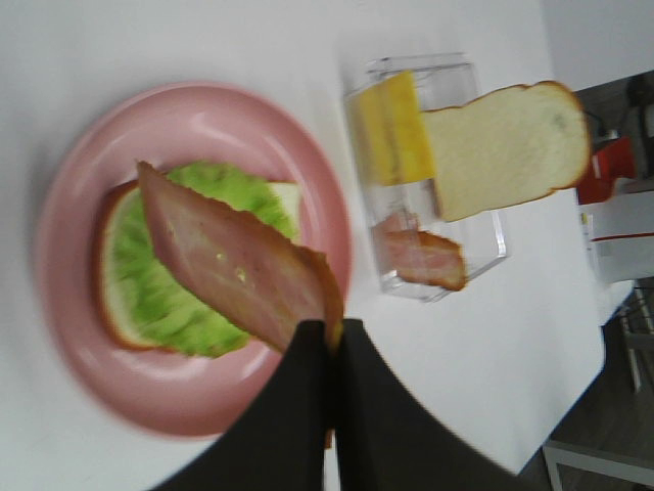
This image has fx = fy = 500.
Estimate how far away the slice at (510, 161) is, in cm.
43.9
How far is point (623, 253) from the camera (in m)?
1.774
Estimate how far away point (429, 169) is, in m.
0.375
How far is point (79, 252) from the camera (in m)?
0.277
